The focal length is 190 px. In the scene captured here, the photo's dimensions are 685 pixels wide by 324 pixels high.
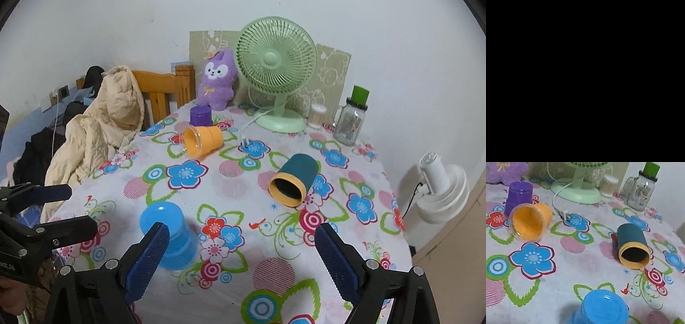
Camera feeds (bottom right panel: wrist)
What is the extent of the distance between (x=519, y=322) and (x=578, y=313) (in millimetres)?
92

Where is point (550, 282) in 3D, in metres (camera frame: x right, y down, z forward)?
(-0.057, 0.064, 0.293)

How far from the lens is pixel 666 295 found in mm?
352

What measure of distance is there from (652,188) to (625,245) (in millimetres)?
370

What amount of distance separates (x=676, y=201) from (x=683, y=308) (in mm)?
666

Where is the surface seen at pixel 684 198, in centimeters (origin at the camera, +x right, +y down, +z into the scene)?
(50.7, -24.1, 85.1)

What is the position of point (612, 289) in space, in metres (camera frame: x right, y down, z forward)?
(0.048, 0.081, 0.322)

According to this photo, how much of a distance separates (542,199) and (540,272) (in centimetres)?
28.4

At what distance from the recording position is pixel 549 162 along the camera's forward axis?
63.4cm

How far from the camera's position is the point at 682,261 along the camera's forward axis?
49.1cm

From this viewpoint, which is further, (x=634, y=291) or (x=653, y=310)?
(x=634, y=291)

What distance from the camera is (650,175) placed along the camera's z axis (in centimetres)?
60.3

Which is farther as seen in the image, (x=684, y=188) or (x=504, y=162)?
(x=684, y=188)

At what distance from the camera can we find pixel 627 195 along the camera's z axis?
2.262ft

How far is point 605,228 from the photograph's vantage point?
0.49 metres

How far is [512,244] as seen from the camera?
34.0 centimetres

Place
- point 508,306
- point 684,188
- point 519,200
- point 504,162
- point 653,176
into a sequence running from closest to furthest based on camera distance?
point 508,306, point 519,200, point 504,162, point 653,176, point 684,188

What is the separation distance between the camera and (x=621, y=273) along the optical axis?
1.192 feet

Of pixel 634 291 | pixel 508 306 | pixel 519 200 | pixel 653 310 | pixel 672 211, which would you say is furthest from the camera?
pixel 672 211

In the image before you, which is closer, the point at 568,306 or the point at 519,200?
the point at 568,306

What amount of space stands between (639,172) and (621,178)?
123 millimetres

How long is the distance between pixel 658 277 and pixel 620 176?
0.48 metres

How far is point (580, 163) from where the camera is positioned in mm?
484
